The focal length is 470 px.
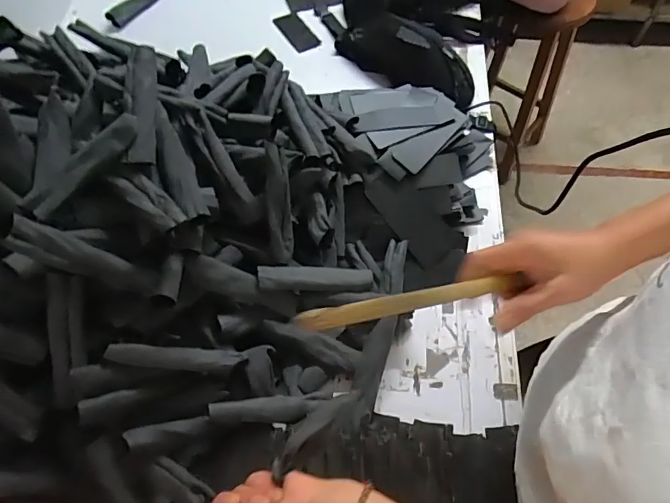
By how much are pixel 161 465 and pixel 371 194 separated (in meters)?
0.445

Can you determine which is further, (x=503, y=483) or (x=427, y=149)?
(x=427, y=149)

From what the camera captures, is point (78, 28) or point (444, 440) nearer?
point (444, 440)

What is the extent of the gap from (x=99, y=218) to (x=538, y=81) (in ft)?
4.664

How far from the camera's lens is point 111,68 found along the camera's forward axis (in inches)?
30.85

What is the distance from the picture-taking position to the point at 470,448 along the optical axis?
53.2 cm

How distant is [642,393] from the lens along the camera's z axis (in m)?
0.236

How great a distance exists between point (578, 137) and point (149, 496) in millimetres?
1906

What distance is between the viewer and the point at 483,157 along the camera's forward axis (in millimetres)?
807

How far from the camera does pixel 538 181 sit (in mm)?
1747

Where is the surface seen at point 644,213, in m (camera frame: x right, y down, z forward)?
(0.265, -0.033, 0.384)

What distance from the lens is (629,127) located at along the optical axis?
1868 mm

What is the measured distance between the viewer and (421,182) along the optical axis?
716 mm

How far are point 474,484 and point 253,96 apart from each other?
1.978 feet

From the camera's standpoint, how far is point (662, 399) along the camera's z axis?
222mm

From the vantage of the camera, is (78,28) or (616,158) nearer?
(78,28)

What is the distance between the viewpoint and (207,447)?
1.869 ft

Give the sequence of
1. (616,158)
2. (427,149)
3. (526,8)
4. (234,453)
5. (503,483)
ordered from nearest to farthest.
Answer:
(503,483) → (234,453) → (427,149) → (526,8) → (616,158)

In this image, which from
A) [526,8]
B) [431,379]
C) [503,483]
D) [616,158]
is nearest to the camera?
[503,483]

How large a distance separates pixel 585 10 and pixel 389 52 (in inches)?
28.94

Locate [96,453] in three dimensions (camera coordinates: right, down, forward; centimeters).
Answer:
(-26.5, 22.6, 53.9)

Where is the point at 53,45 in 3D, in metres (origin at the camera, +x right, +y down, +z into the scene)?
(-0.417, -0.306, 0.739)

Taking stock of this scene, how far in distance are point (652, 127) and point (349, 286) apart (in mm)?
1912
